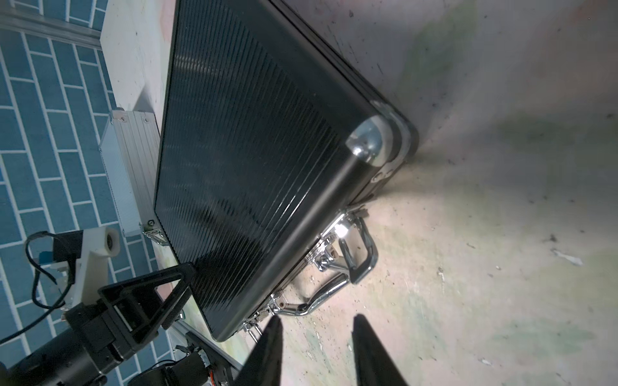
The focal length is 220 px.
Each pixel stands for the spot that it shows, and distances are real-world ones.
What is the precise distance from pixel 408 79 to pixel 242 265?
17.7 centimetres

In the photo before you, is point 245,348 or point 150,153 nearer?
point 245,348

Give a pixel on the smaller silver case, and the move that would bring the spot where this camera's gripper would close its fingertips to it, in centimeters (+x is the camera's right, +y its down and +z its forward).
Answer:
[130, 167], offset (-31.3, -9.7, 28.1)

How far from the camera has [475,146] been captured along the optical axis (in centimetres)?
12.0

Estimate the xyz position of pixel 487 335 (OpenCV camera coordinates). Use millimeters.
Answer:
(111, 81, 134)

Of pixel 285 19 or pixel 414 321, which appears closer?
pixel 285 19

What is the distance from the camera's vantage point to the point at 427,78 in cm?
12.9

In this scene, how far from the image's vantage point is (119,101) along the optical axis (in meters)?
0.545

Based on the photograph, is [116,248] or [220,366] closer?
[116,248]

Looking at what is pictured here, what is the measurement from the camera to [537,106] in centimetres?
10.3

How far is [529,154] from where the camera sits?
0.354 feet

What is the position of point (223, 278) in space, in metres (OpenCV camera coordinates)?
(-0.082, 0.075, 0.210)

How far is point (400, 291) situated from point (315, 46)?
0.164 meters

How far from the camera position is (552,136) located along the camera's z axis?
10.2cm

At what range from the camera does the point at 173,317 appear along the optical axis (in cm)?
24.6

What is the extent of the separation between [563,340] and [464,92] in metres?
0.132

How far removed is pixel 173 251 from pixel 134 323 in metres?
0.093

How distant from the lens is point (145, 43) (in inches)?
14.91
